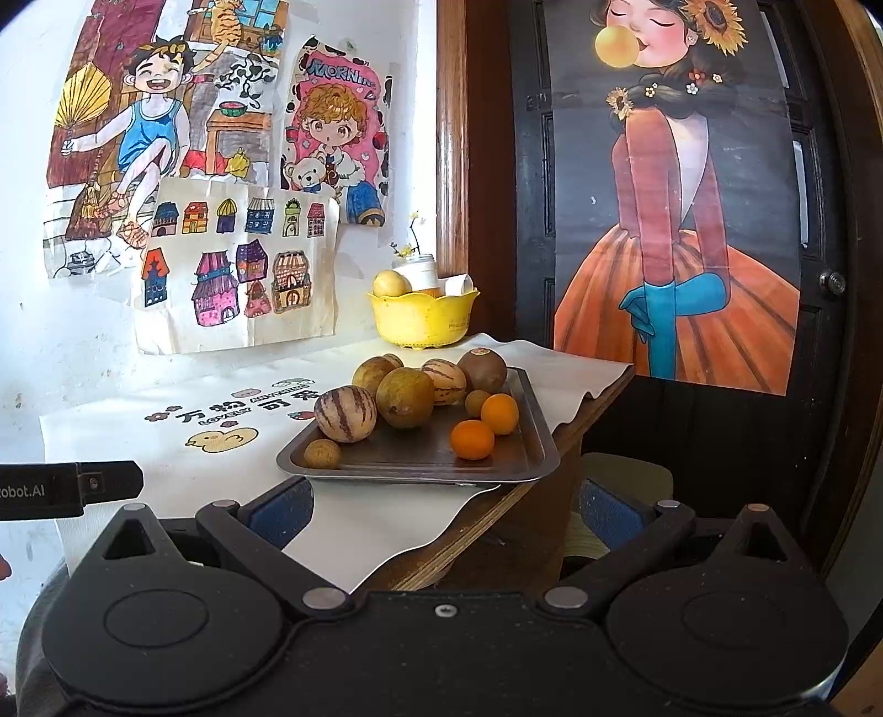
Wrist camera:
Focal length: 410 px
In this photo, the way the small brown fruit @ (323, 455) must go, left or right, to reach the large poster is right.
In terms of distance from the viewer, the kiwi is, compared with the pale fruit @ (391, 284), closer.
The side of the image the pale fruit @ (391, 284) must move toward to reach the metal tray @ (530, 442) is the right.
Since the metal tray @ (530, 442) won't move, the striped melon must go to the right in the image to meet it.
the large poster is the destination; in depth from the camera, the small brown fruit @ (323, 455) goes farther
If the robot picked up the large poster, it would carry it to the kiwi by moving it to the left in the frame.
Pushing the striped melon to the yellow bowl @ (423, 320) moves it, in depth from the camera, farther
Toward the pale fruit @ (391, 284), the striped melon must move in the image in this vertical direction: up.
